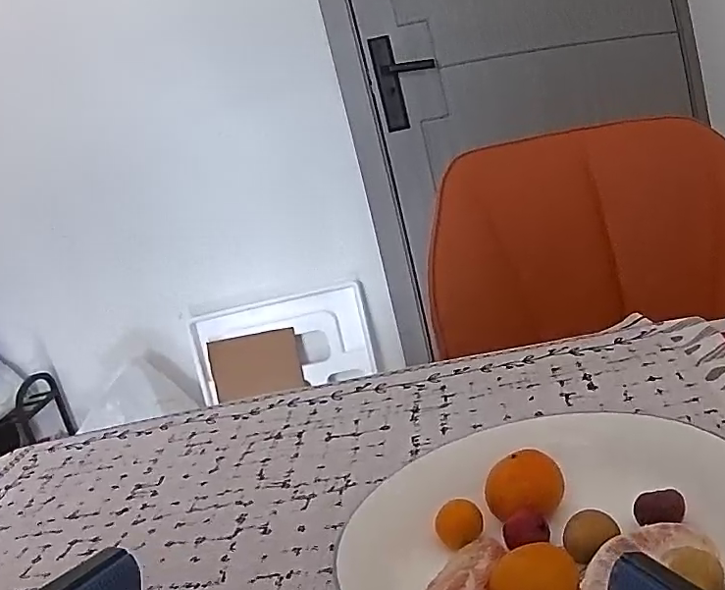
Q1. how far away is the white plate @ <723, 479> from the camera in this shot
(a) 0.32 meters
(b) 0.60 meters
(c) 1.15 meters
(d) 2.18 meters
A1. (a)

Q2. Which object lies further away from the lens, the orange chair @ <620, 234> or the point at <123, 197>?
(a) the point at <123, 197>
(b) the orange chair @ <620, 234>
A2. (a)

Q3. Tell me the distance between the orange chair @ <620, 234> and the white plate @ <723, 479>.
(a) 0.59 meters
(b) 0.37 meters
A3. (a)

